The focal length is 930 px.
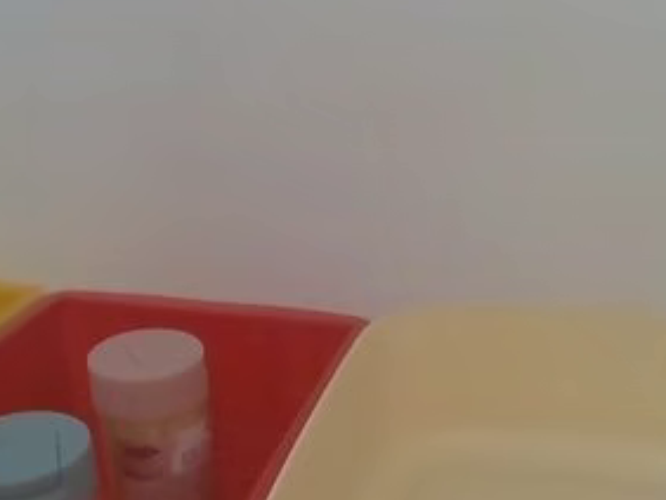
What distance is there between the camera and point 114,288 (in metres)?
0.54

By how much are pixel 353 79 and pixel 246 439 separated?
0.595 feet

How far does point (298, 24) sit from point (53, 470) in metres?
0.26

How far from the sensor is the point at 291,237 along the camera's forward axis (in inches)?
19.61

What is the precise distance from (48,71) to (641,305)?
32.7cm

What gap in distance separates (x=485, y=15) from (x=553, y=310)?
0.454 ft

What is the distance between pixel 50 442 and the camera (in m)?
0.30

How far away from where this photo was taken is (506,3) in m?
0.43

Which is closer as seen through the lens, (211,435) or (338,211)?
(211,435)

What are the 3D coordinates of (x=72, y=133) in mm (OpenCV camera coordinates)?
(-139, -62, 508)

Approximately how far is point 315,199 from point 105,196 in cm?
12.0

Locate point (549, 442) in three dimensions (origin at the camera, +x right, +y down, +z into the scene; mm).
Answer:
(99, 88, 419)

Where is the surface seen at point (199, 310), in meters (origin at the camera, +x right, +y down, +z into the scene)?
(-0.062, 0.029, 0.433)

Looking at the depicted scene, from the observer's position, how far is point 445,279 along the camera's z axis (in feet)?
1.59

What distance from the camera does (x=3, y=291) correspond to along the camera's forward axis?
463 millimetres

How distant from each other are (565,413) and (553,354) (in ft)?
0.09

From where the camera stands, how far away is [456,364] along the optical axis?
421 mm

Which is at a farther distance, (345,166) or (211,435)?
(345,166)

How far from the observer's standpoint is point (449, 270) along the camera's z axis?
0.48 m

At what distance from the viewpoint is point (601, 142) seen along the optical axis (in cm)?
44.1
